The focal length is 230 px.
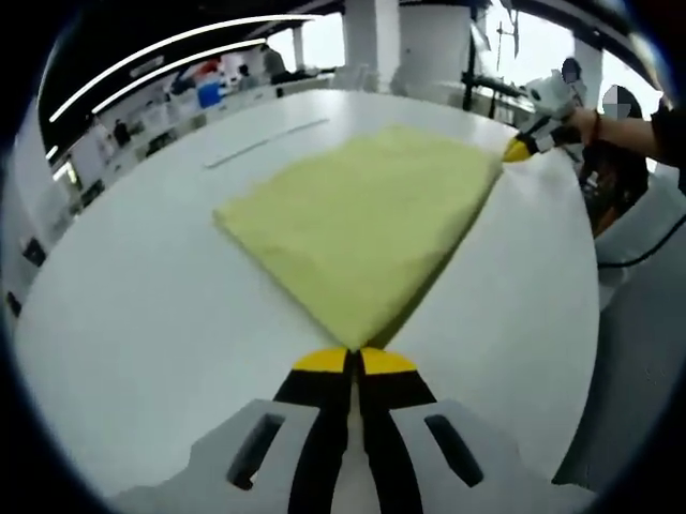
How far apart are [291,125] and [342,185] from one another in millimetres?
335

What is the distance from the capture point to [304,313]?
14.7 cm

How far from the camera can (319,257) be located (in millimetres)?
172

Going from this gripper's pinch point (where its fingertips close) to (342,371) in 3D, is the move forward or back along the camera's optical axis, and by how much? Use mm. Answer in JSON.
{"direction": "back", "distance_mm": 36}

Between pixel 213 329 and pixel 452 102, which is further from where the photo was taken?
pixel 452 102

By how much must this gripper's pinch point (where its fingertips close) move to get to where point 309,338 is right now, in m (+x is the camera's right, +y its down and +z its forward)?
(-0.024, 0.002, 0.010)

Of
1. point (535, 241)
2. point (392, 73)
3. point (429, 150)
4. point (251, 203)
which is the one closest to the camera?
point (535, 241)

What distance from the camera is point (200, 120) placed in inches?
65.09

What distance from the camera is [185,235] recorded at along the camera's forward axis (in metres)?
0.21

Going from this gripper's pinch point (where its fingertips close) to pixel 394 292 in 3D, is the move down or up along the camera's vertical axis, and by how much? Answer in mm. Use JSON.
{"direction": "up", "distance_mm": 25}

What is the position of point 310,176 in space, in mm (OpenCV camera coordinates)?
(-51, -96, 264)

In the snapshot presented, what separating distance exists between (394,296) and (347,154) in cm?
23.3

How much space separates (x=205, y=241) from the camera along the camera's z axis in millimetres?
203

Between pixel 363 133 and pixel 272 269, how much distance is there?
0.33m

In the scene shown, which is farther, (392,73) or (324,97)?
(392,73)

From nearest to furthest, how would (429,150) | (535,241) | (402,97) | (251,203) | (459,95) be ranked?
(535,241)
(251,203)
(429,150)
(402,97)
(459,95)

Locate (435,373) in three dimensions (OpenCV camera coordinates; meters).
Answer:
(0.049, 0.069, 0.115)

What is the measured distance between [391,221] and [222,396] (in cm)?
18.9

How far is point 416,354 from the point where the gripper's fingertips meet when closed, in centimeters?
4.2

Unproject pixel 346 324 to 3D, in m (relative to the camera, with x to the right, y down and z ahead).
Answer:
(-0.003, 0.042, 0.133)

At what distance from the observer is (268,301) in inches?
6.07

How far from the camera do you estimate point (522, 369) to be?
105 millimetres

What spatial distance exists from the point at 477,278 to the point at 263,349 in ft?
0.53

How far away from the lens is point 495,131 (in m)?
0.45

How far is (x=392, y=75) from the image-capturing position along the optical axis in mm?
3279

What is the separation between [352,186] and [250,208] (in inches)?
4.51

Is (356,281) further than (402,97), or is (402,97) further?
(402,97)
